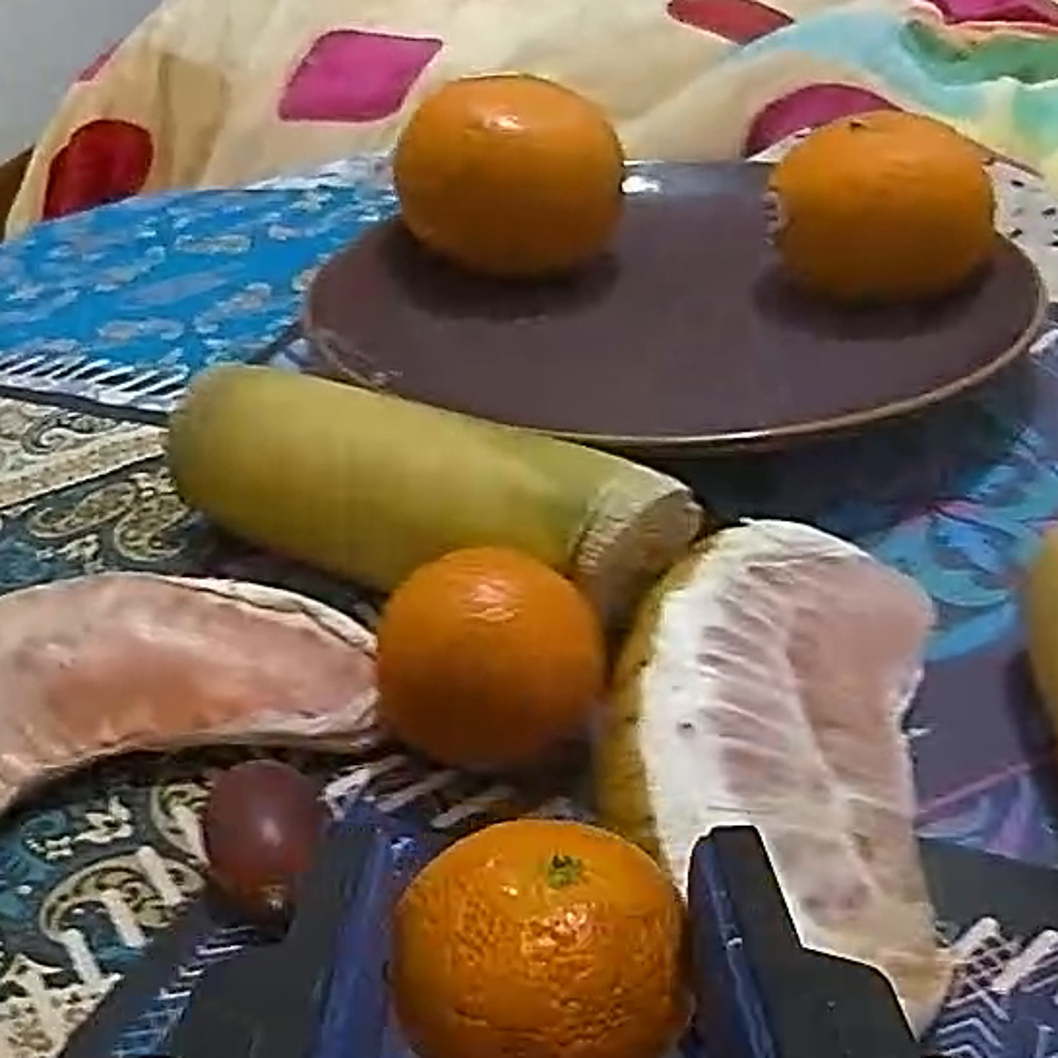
Compared with the small orange near column 537, row 948, does the large orange near column 493, row 650 need the focus ring turned more toward minimum focus?
=> No.
In the OpenGL convention, where the camera looks down the negative z axis, which object has a z value nearer to zero, the large orange near column 493, row 650 or the small orange near column 537, row 948?
=> The small orange.
